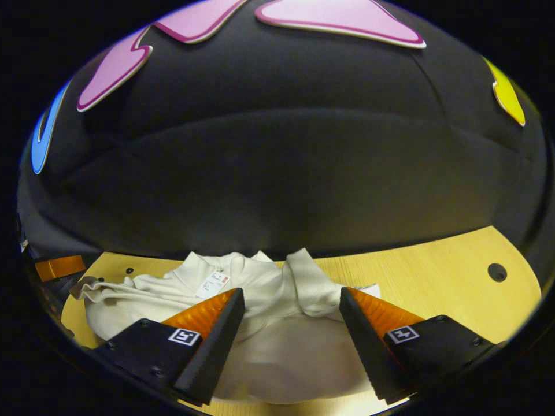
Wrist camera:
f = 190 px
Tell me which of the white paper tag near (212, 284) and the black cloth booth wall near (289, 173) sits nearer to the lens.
The black cloth booth wall
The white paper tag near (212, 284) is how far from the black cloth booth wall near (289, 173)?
0.222 metres
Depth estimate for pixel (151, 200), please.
0.209 metres
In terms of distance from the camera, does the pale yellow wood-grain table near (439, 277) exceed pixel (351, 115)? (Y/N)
Y
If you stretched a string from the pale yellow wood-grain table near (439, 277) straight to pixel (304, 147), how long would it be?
0.294 metres
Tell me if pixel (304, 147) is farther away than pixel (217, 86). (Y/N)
Y
